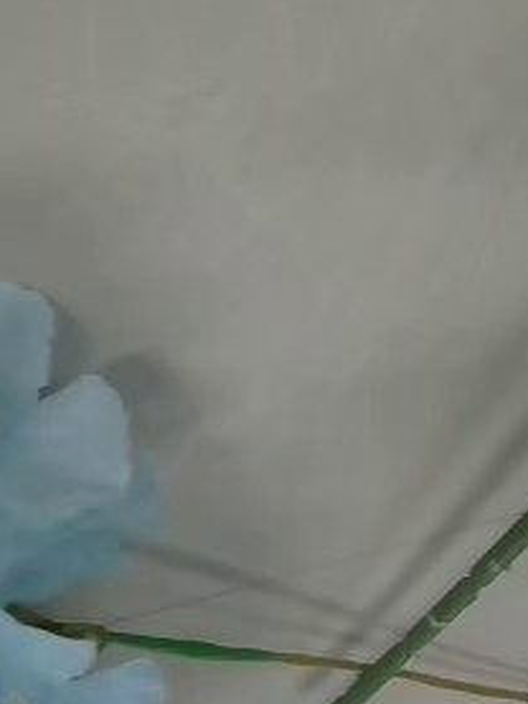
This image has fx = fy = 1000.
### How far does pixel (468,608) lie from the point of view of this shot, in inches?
11.0 in

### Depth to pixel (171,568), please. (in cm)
27.9 cm

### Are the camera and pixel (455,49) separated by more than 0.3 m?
no

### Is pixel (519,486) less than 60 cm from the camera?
yes

